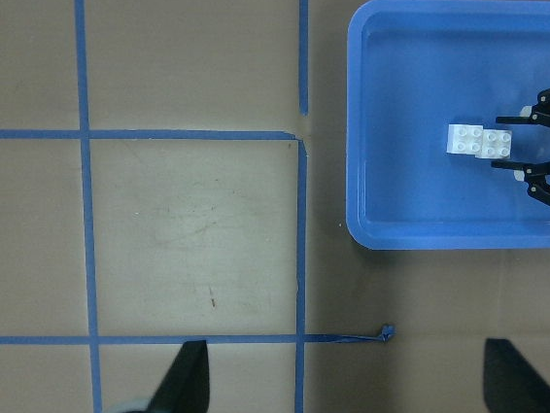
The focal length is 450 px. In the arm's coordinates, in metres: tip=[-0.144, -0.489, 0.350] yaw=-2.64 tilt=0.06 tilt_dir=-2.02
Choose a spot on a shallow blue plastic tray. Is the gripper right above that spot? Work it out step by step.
Shallow blue plastic tray: at (434, 63)
Spot straight below the gripper: (310, 209)
Gap right in the picture ≈ 0.142 m
Gap up in the picture ≈ 0.161 m
Picture right, in the arm's axes = (cos(yaw), sin(yaw)) = (cos(-2.64), sin(-2.64)) = (-0.877, -0.481)
Picture up, in the arm's axes = (-sin(yaw), cos(yaw)) = (0.481, -0.877)
Move = gap right · picture right + gap up · picture up = 0.142 · (-0.877, -0.481) + 0.161 · (0.481, -0.877) = (-0.047, -0.209) m
Goal = tip + move = (-0.144, -0.489) + (-0.047, -0.209) = (-0.191, -0.698) m
Length of the move = √((-0.047)² + (-0.209)²) = 0.214 m
Lined up (within 0.02 m)? 0.214 ≥ 0.02, so no
